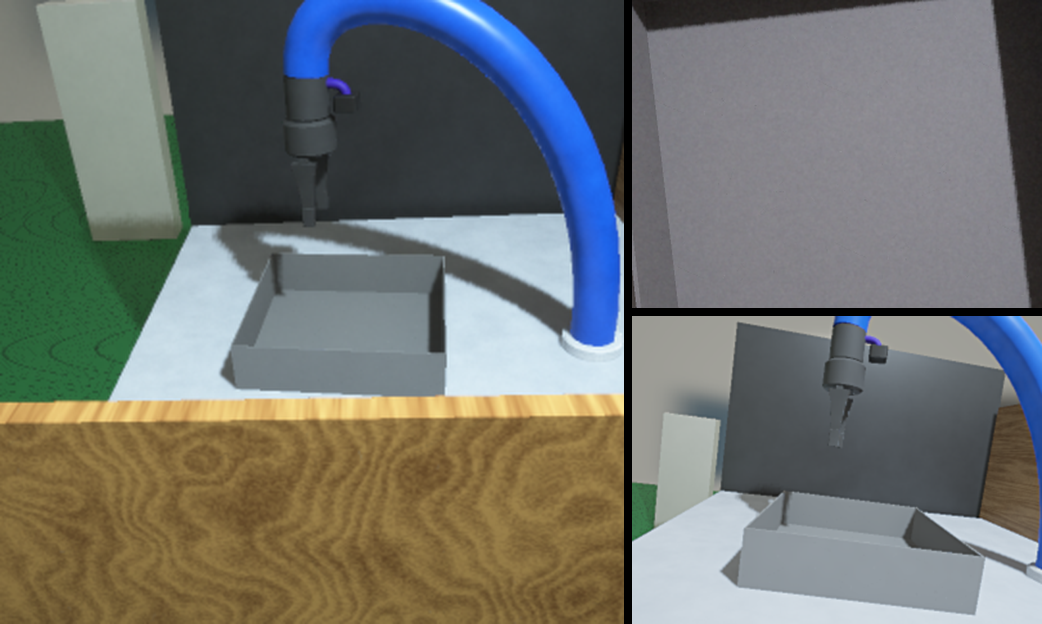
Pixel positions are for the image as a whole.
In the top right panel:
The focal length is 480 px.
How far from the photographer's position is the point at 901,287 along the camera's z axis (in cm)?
35.5

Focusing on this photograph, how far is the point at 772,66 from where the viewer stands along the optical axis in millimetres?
358

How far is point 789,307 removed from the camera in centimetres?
34.8

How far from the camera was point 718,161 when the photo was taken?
13.81 inches

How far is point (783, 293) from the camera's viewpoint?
349mm
